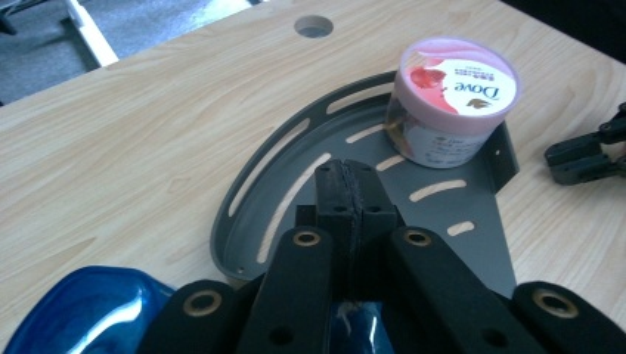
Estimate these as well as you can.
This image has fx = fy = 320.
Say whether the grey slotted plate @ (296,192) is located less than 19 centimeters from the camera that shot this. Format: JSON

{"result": false}

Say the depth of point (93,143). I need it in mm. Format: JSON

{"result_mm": 298}

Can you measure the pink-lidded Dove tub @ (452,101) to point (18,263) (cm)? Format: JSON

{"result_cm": 34.8}

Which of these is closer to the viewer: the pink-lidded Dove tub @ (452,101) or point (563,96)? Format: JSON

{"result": "pink-lidded Dove tub @ (452,101)"}

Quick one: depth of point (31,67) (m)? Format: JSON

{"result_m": 1.209}

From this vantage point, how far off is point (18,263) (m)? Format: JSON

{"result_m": 0.238}

